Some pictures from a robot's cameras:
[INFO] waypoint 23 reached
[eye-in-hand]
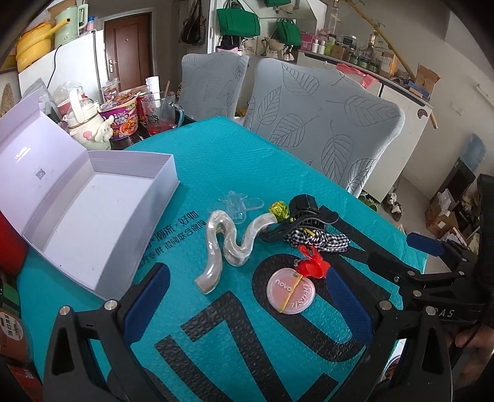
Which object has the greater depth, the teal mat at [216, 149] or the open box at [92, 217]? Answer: The teal mat
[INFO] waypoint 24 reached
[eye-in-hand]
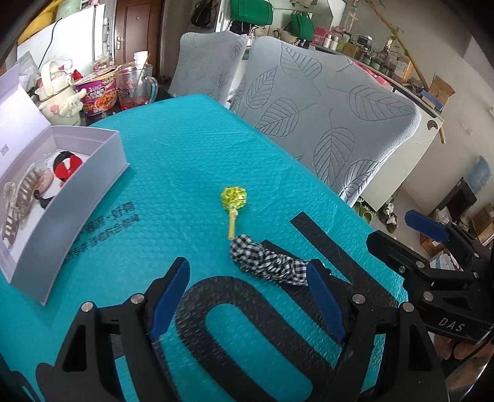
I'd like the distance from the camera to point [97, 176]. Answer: Roughly 16.9 cm
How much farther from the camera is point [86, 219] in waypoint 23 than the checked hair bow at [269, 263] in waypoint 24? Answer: 8.4 cm
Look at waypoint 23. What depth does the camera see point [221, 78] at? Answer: Roughly 64.7 cm
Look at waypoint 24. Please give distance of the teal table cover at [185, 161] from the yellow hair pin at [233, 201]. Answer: Roughly 10.5 cm
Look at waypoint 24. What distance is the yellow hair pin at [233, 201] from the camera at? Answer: Roughly 19.4 cm
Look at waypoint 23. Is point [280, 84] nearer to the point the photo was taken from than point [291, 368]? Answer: Nope
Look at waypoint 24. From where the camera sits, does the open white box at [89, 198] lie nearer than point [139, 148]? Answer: Yep
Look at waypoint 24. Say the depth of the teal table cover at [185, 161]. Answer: Roughly 24.6 cm
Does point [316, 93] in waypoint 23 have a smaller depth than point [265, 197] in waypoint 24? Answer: Nope
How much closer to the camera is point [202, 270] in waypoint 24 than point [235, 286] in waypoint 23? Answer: 4.0 cm
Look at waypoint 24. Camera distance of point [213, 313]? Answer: Roughly 14.0 cm
